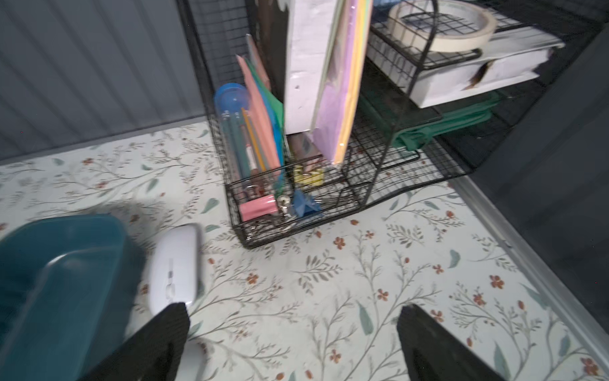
Question: Tell me how far into the scene the box located at (x=52, y=286) sits, measured from the camera. Give it in mm.
Answer: roughly 289 millimetres

Question: How far is the white mouse located at (x=174, y=269) to the point at (x=319, y=9)? Give it in mm.
Answer: roughly 313 millimetres

Question: For this image, determine the depth of the white mouse located at (x=174, y=269). Give it in mm.
Answer: roughly 284 millimetres

Question: If I'm looking through this camera, how far away is the point at (x=265, y=69)? Give it in mm.
Answer: roughly 317 millimetres

